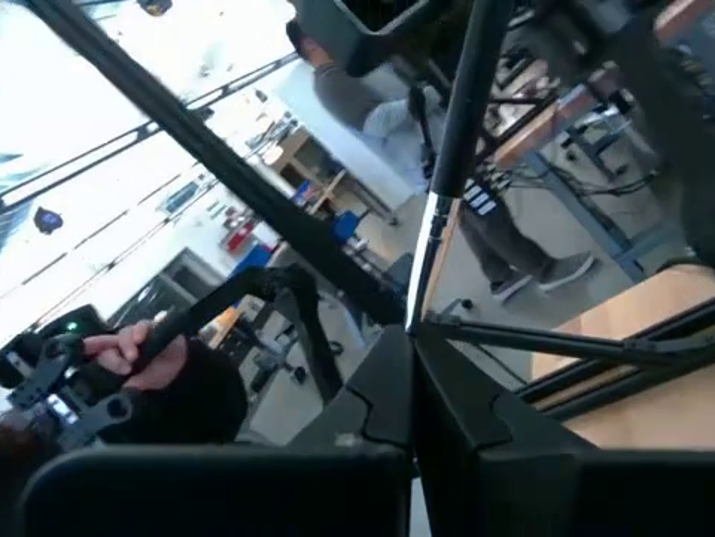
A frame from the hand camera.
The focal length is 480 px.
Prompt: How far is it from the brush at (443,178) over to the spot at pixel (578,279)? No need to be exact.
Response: 2.4 metres

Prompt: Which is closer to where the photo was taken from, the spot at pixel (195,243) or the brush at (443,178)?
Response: The brush at (443,178)

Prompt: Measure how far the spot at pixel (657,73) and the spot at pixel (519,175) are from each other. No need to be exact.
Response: 1.4 metres

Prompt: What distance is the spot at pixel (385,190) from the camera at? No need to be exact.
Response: 5.6 metres

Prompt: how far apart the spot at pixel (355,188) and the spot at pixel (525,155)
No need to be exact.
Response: 4.1 metres

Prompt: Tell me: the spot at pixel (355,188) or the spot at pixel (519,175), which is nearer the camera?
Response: The spot at pixel (519,175)

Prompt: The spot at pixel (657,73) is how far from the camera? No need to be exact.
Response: 0.4 metres

